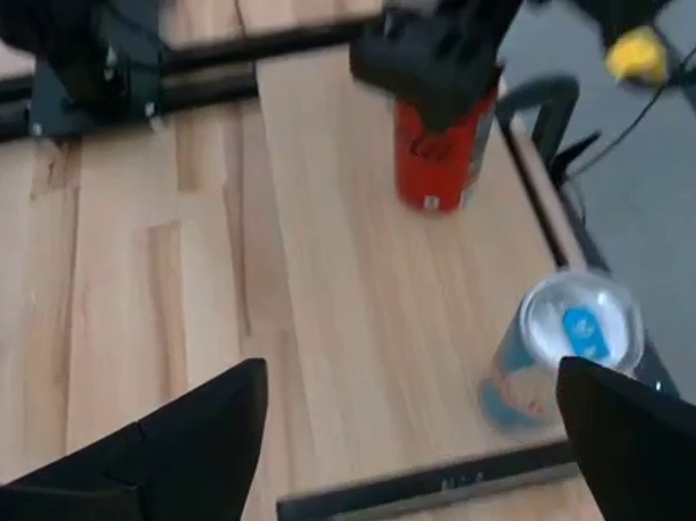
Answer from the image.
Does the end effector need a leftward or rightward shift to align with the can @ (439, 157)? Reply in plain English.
To line up with the can @ (439, 157), the gripper must shift right.
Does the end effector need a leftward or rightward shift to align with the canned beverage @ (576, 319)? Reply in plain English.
To line up with the canned beverage @ (576, 319), the gripper must shift right.
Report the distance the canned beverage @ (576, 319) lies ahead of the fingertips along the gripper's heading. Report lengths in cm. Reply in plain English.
The canned beverage @ (576, 319) lies ahead of the gripper tips, along the gripper axis, by 10.5 centimetres.
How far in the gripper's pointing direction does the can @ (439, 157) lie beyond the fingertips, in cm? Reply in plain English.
The forward offset of the can @ (439, 157) from the gripper's fingertips along the approach axis is 24.8 centimetres.
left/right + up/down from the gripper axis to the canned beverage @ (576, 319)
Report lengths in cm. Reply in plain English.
To center the canned beverage @ (576, 319) on the tool axis, the gripper moves 7.6 centimetres to the right and 3.3 centimetres down.
